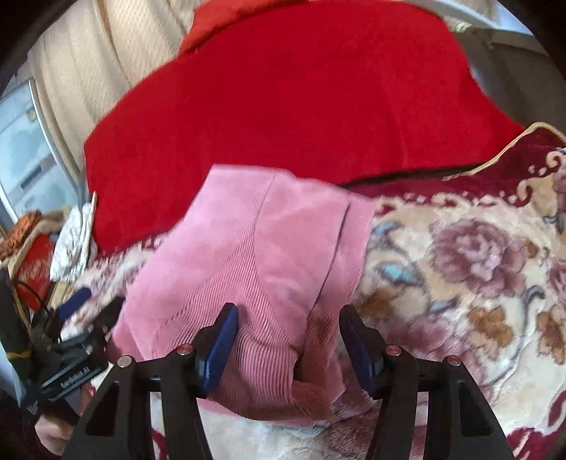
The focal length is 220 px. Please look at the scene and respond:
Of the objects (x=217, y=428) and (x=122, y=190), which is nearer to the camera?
(x=217, y=428)

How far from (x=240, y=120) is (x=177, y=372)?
465 millimetres

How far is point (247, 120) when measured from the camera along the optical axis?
39.2 cm

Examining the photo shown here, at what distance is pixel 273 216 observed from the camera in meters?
0.18

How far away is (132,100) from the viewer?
0.45 meters

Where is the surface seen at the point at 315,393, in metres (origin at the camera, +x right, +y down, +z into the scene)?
(0.014, 0.073, 0.092)

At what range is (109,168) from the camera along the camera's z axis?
1.735ft

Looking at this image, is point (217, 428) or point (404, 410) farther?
point (217, 428)

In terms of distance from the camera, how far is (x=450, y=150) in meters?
0.29

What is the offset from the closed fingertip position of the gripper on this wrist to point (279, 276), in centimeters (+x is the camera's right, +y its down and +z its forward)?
(-0.6, -1.9, 1.1)

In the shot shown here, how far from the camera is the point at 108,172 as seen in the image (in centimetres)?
53.4

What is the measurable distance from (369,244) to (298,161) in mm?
227

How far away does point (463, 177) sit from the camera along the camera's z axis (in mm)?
288

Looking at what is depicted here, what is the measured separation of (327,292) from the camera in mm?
151

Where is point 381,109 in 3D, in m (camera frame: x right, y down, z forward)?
(0.173, -0.258, 0.312)

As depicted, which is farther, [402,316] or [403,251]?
[403,251]

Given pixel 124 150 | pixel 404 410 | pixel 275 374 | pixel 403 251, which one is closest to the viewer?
pixel 404 410

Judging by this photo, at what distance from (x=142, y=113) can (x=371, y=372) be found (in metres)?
0.76

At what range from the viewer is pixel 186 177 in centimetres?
45.5

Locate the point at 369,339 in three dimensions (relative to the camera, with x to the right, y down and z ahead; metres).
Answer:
(0.035, 0.038, 0.081)

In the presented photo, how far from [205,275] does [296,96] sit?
15.36 inches

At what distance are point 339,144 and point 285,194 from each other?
0.23m

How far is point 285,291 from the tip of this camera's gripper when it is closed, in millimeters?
11

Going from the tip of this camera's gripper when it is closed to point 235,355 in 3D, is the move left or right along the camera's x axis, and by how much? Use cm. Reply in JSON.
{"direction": "left", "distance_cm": 2.9}

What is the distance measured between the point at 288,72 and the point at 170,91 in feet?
1.12

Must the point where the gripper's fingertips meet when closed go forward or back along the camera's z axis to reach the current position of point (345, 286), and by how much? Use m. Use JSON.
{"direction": "forward", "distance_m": 0.027}

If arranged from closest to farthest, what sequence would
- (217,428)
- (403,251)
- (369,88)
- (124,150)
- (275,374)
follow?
1. (275,374)
2. (217,428)
3. (403,251)
4. (369,88)
5. (124,150)
